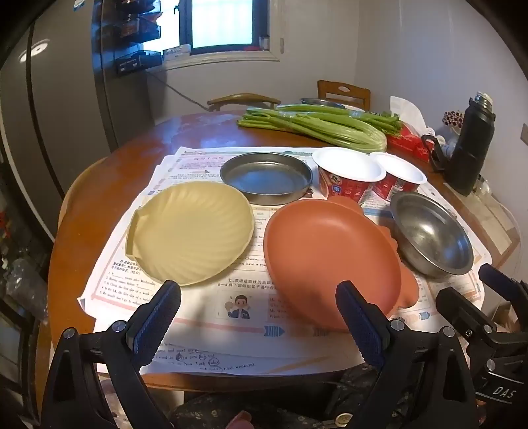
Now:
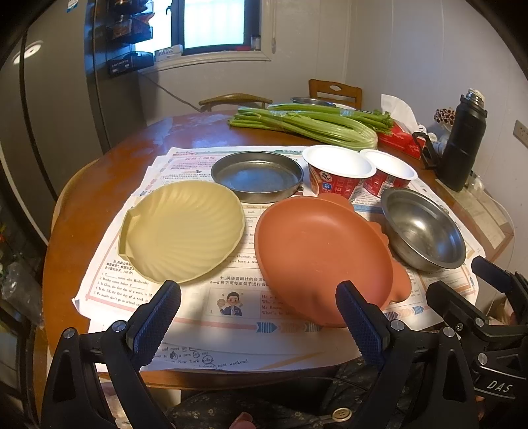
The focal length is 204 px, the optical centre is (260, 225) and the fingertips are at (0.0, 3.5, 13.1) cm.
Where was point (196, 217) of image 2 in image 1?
[205, 218]
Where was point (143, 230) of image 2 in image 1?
[151, 231]
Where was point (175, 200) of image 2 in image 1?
[183, 200]
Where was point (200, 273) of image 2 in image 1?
[209, 275]
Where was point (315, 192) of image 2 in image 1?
[324, 194]
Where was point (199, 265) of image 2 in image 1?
[207, 267]
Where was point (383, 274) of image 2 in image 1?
[391, 278]
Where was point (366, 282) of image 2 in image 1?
[374, 287]
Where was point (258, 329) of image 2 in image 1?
[265, 333]
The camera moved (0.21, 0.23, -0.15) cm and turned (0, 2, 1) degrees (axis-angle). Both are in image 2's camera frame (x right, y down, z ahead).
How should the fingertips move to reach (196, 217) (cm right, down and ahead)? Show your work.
In image 1: (205, 218)
Lens distortion: small
Without the rotation = (205, 218) rotated by (0, -2, -1) degrees = (197, 219)
Shift in y = 219 - 217 = 2 px, too small to triangulate
Depth: about 23.5 cm
Right of the camera: about -7.6 cm
Down from the camera: about -1.0 cm
Offset = (right, down, depth) - fingertips = (-7.6, -1.0, 23.5) - (0.0, 3.5, 13.1) = (-7.6, -4.5, 10.4) cm
Between the fingers? no
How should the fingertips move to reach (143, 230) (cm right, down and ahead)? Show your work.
In image 1: (151, 231)
Lens distortion: too large to triangulate
Depth: about 21.5 cm
Right of the camera: about -14.0 cm
Down from the camera: about 0.6 cm
Offset = (right, down, depth) - fingertips = (-14.0, 0.6, 21.5) - (0.0, 3.5, 13.1) = (-14.0, -2.9, 8.4) cm
Between the fingers? no
